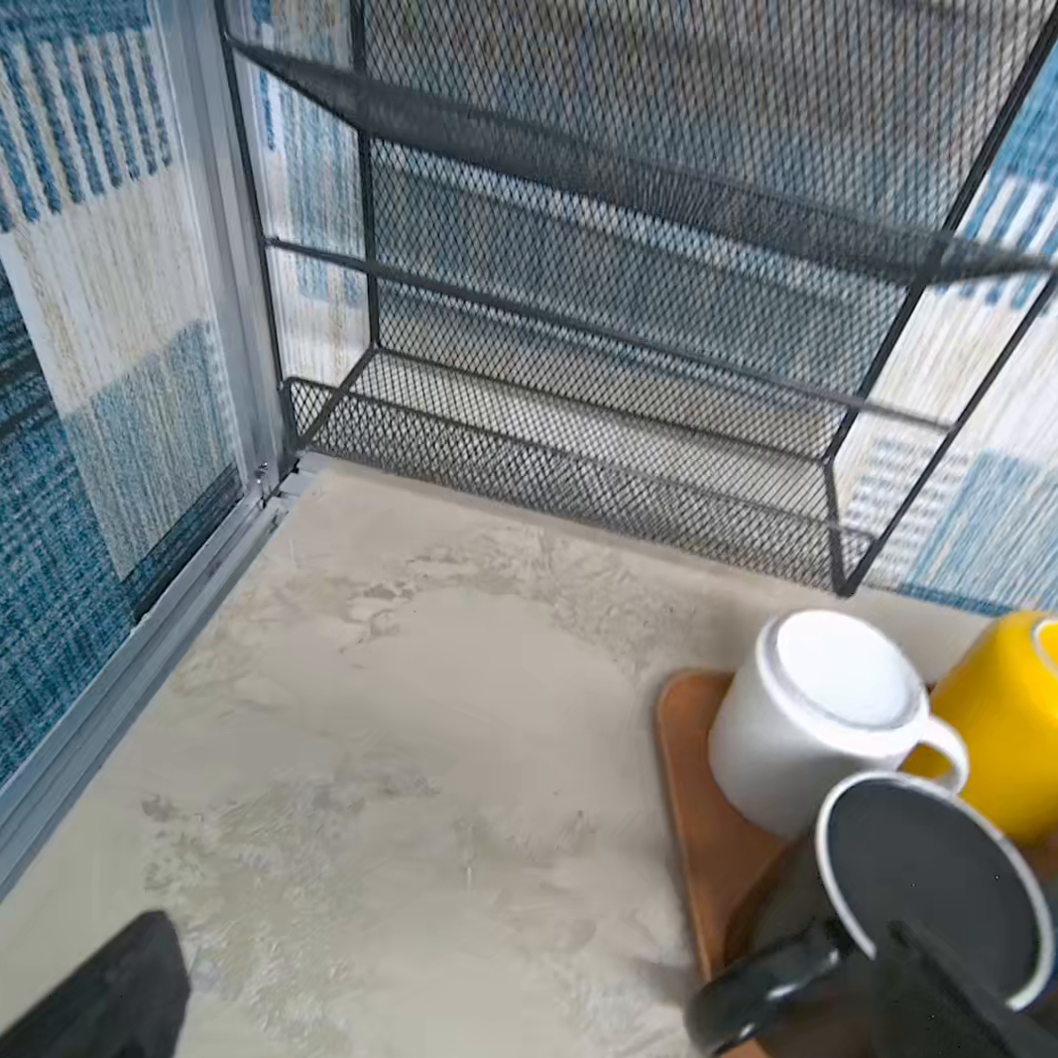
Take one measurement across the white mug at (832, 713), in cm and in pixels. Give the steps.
Physical size ≈ 10.5 cm
Edge pixels: (710, 746), (925, 689)
Size in pixels = √((925 − 710)² + (746 − 689)²) = 222 px
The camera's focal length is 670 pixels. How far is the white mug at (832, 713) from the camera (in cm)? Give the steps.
Depth = focal length × physical size / size in pixels = 670 × 10.5 / 222 = 31.7 cm
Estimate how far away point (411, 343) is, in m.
0.454
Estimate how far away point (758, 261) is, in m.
0.389
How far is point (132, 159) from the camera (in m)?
0.358
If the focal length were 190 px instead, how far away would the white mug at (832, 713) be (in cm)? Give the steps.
Depth = focal length × physical size / size in pixels = 190 × 10.5 / 222 = 9.0 cm
